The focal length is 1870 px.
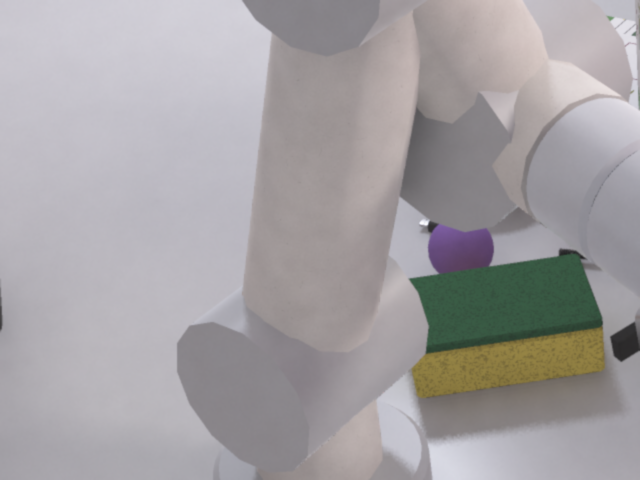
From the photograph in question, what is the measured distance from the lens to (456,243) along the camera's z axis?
1190 mm

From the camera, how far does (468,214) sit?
0.904 m

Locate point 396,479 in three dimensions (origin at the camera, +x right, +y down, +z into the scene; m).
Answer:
(0.041, 0.129, 1.007)

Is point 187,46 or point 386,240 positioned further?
point 187,46

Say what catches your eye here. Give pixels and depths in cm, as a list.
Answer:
- ball (459, 249): 119.0 cm

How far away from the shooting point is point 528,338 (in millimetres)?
1101

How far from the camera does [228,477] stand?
1025 millimetres

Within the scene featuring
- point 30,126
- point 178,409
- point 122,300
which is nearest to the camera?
point 178,409

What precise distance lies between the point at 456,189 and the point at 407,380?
0.260 meters

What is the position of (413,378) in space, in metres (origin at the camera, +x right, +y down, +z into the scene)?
(0.057, 0.084, 1.131)

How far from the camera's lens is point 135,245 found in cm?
130.3

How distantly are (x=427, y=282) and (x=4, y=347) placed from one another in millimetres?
283

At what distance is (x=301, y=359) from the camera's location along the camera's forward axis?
0.933 meters

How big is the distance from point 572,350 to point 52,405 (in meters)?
0.321

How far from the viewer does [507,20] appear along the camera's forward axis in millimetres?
846

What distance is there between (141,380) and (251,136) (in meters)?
0.301

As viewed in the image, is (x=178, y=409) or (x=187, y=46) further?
(x=187, y=46)

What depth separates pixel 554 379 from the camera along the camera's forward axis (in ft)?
3.674
